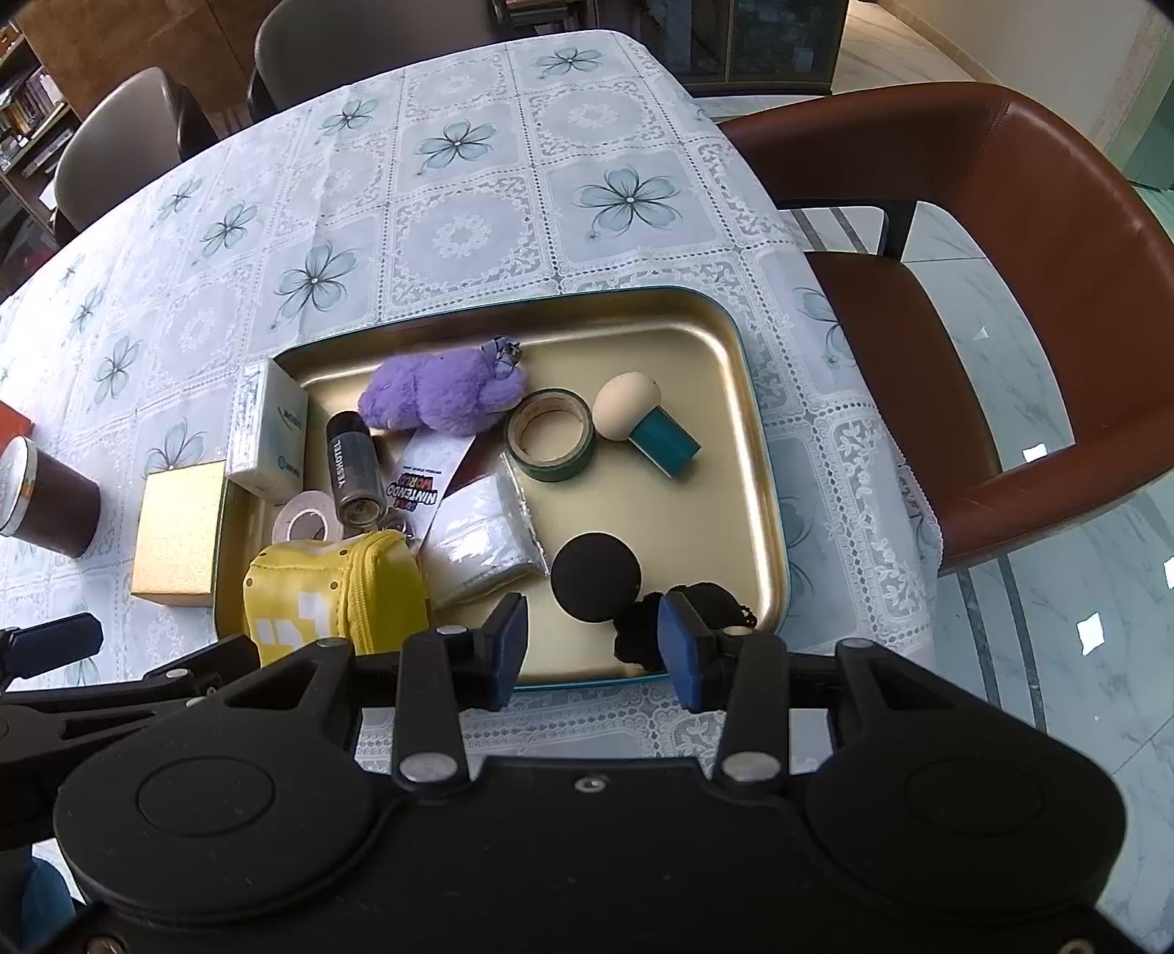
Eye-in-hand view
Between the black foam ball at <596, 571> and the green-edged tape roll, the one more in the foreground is the black foam ball.
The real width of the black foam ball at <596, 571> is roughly four centimetres.
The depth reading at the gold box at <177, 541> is twenty-six centimetres.
